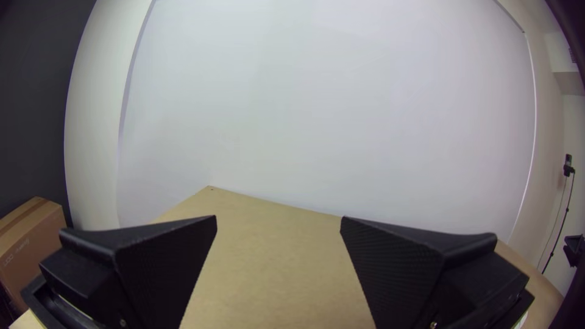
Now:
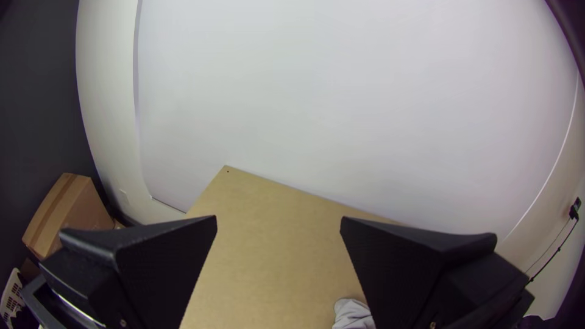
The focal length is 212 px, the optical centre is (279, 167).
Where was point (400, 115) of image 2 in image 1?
[381, 109]
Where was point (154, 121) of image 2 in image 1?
[136, 139]
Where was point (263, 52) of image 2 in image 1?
[251, 62]
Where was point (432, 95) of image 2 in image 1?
[404, 88]
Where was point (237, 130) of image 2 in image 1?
[222, 142]
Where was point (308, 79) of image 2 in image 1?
[292, 84]
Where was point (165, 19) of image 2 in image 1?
[165, 39]
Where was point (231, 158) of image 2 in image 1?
[214, 175]
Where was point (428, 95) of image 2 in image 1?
[401, 88]
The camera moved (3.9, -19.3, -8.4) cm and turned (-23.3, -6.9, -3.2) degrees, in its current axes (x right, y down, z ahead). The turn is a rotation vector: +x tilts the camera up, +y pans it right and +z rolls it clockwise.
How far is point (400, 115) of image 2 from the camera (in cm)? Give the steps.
Match in image 1: (381, 109)
Lens distortion: too large to triangulate
Depth ≈ 46.3 cm
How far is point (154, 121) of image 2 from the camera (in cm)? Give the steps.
Match in image 1: (136, 139)
Lens distortion: too large to triangulate
Depth ≈ 63.6 cm
